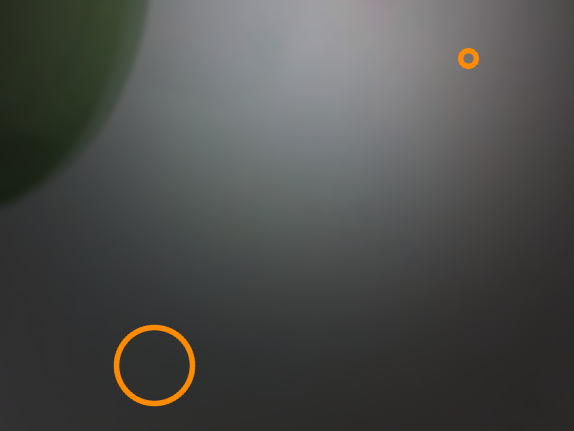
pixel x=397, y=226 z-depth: 0.514 m
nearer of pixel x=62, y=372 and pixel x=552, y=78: pixel x=552, y=78
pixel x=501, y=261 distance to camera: 0.486 m
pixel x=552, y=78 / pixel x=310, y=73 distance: 0.200 m
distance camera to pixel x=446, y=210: 0.497 m
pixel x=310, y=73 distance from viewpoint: 0.490 m
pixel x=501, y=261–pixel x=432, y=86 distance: 0.166 m
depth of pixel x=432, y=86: 0.476 m
